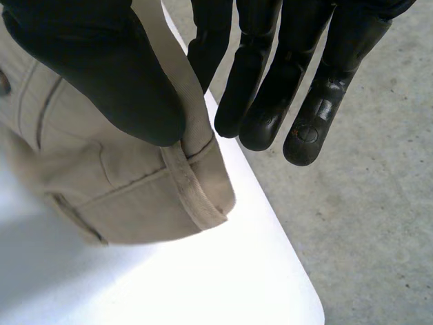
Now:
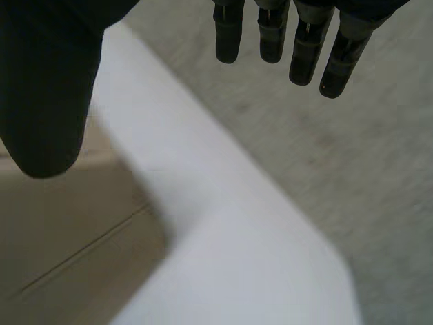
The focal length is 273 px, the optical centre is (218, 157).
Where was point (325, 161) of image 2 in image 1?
[329, 217]
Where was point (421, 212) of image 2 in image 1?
[405, 286]
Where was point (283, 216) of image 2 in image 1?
[281, 254]
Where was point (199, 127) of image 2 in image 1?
[230, 162]
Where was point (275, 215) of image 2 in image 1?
[274, 252]
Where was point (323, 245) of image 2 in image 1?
[310, 289]
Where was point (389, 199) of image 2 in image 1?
[378, 266]
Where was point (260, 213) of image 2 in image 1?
[261, 247]
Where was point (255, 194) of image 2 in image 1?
[262, 229]
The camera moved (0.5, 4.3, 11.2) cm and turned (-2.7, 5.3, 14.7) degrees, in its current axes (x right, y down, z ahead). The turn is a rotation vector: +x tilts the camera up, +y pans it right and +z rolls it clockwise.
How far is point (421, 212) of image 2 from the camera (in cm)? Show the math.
Same point in image 1: (405, 286)
Lens distortion: small
Corrected for the turn = (405, 286) rotated by (2.7, -5.3, -14.7) degrees = (390, 219)
Disparity in x = 390 - 421 = -31 px
Pixels from centre = 390 - 218 = 172 px
Depth = (focal length * move right - pixels from centre * move ahead) / disparity = (273 * 0.5 - 172 * 11.2) / (-31) = (136.5 - 1926.4) / (-31) = -1789.9 / (-31) = 57.7 cm
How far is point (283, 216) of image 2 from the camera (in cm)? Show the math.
Same point in image 1: (281, 254)
Lens distortion: small
Corrected for the turn = (281, 254) rotated by (2.7, -5.3, -14.7) degrees = (274, 223)
Disparity in x = 274 - 283 = -9 px, too small to triangulate
Depth ~ 56.4 cm
